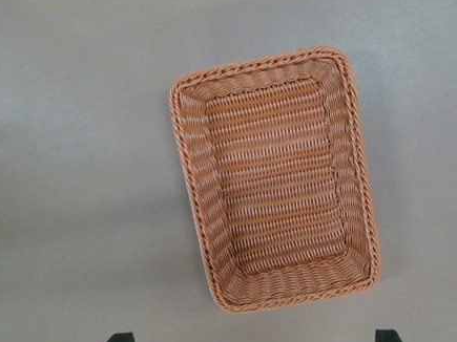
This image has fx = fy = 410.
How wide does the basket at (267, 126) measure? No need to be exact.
roughly 24 centimeters
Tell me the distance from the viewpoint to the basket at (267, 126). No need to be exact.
That's 60 centimeters.
